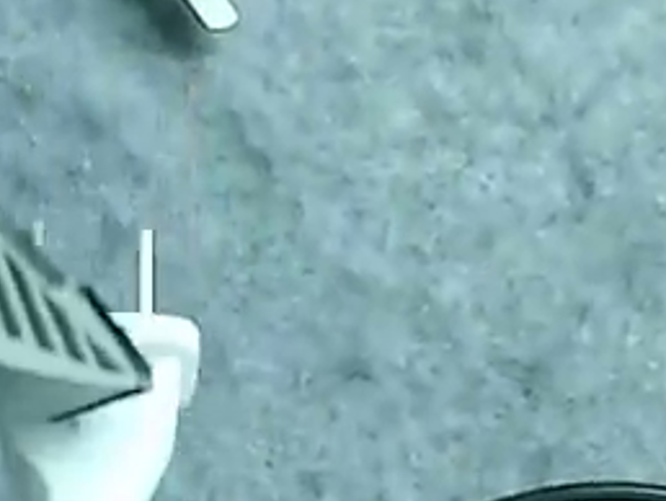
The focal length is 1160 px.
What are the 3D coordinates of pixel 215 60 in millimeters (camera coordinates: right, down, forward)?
(-20, -32, 202)

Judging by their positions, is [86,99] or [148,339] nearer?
[148,339]

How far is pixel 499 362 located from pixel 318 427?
0.107 ft

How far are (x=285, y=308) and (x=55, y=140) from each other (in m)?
0.047

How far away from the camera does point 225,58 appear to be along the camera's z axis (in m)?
0.203

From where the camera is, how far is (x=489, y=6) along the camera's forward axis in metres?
0.218

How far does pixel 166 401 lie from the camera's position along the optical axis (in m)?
0.123

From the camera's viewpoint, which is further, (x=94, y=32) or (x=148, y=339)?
(x=94, y=32)

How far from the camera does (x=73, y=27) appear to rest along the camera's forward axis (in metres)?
0.198

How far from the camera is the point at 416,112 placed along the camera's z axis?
20.8 cm

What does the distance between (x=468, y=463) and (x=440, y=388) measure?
0.013 m

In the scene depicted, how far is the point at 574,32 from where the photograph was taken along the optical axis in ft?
0.723

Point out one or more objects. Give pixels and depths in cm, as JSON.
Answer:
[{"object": "grey carpet", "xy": [556, 213], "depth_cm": 20.8}, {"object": "two-prong plug", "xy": [86, 455], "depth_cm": 11.8}]

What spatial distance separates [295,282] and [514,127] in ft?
0.160

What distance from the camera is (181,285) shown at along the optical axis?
0.188 meters

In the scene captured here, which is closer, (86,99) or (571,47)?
(86,99)

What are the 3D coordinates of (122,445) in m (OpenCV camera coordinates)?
(-0.022, 0.020, 0.119)

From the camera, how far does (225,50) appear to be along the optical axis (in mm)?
203
